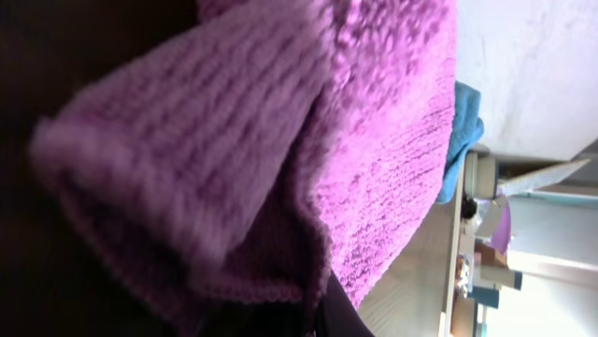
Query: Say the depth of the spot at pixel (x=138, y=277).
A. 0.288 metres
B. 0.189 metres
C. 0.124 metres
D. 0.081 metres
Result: D
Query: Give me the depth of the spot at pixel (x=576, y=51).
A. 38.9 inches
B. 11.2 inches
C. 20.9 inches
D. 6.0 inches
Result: C
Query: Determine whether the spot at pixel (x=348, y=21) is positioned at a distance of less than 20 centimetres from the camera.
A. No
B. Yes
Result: B
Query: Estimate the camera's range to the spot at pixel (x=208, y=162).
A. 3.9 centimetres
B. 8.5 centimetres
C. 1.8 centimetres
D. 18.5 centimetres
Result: B
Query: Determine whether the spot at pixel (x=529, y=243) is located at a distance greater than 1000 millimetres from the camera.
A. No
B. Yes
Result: B
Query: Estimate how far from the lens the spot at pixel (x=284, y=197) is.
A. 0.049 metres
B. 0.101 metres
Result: B
